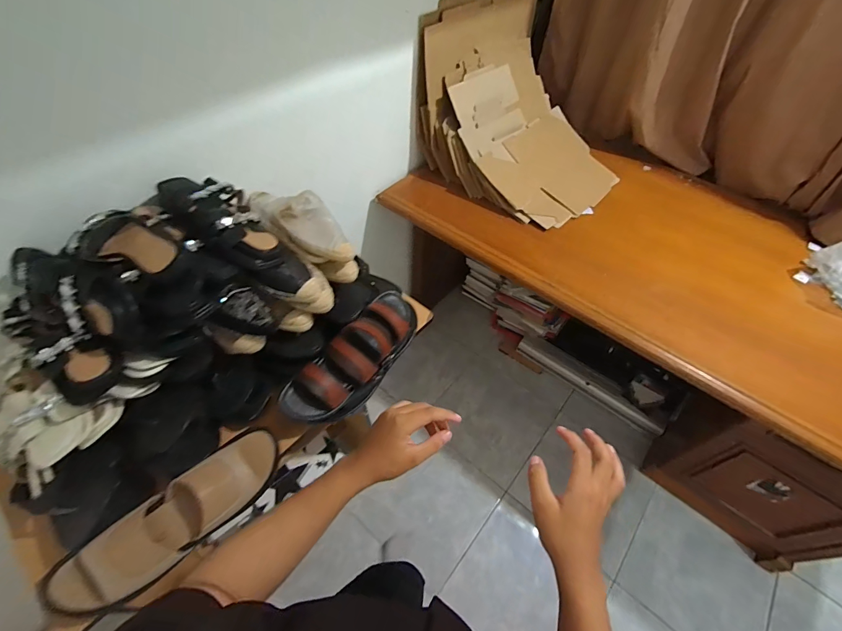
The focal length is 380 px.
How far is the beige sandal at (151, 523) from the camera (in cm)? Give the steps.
Endpoints: (48, 610), (278, 448)
Real size ≈ 43.1 cm
Size in pixels = √((278 − 48)² + (610 − 448)²) = 281 px
Depth = focal length × real size / size in pixels = 380 × 43.1 / 281 = 58.3 cm
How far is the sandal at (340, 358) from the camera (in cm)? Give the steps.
Endpoints: (408, 300), (292, 419)
Real size ≈ 33.8 cm
Size in pixels = √((408 − 292)² + (419 − 300)²) = 166 px
Depth = focal length × real size / size in pixels = 380 × 33.8 / 166 = 77.4 cm
